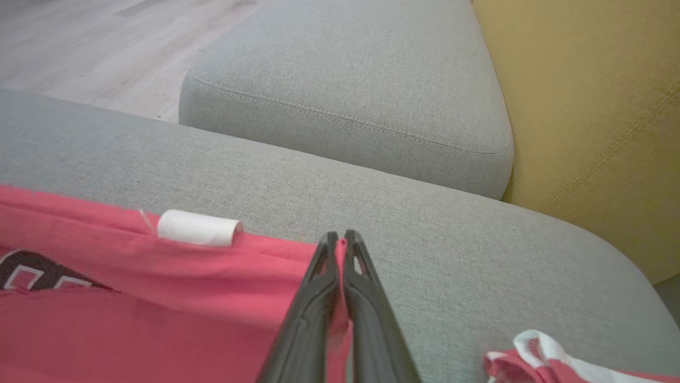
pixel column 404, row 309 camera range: 18 centimeters
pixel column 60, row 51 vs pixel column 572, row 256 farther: Pixel column 60, row 51
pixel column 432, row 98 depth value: 44 centimeters
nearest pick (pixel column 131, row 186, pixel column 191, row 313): Pixel column 191, row 313
